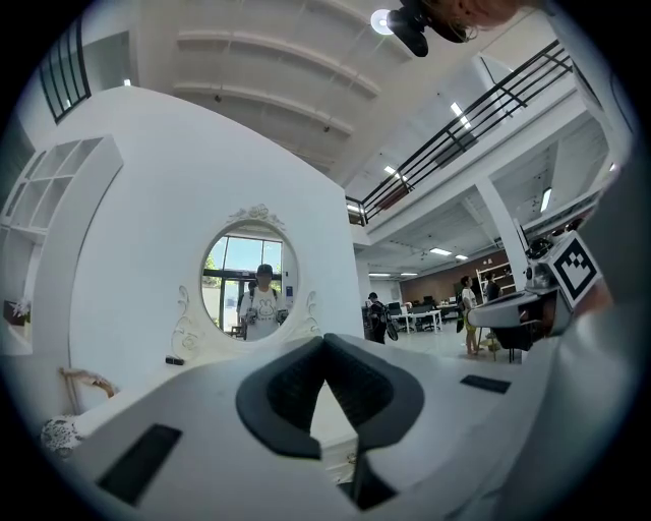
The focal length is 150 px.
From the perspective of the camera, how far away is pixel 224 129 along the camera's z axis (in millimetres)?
848

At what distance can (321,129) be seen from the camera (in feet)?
12.594

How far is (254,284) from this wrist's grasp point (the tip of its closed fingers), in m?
0.661

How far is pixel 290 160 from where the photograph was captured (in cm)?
106.5

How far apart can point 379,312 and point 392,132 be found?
15.148 feet

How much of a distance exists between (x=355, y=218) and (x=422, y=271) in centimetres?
433.1

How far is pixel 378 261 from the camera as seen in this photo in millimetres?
4967

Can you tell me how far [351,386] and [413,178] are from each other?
3840mm

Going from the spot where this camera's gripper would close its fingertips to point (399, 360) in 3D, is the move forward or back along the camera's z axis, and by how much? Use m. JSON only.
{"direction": "back", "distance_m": 0.044}

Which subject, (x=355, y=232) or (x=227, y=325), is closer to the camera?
(x=227, y=325)

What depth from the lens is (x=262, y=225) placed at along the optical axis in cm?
76.2

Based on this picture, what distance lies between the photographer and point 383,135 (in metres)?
3.389

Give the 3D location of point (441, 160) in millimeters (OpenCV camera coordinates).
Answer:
(2317, -1930, 2277)

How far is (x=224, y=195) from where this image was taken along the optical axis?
703 millimetres

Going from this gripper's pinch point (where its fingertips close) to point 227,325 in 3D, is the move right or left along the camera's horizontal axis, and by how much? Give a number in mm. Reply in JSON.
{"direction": "left", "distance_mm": 418}

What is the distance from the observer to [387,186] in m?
3.366

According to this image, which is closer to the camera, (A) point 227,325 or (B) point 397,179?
(A) point 227,325

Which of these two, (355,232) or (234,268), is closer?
(234,268)

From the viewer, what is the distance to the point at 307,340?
0.100 meters

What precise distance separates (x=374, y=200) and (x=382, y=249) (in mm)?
1331

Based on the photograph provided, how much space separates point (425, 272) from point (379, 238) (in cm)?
417.5

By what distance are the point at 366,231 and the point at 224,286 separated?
3289 millimetres

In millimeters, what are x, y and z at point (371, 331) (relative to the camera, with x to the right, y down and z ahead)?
(1076, 1664, 3206)

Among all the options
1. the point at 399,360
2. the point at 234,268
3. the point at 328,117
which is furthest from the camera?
the point at 328,117

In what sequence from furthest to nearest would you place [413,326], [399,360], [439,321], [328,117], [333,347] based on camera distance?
[413,326]
[439,321]
[328,117]
[333,347]
[399,360]

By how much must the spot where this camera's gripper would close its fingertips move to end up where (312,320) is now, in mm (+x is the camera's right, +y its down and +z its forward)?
(-63, 245, 595)

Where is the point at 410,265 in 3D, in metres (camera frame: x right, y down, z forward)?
(3.336, 0.274, 5.488)
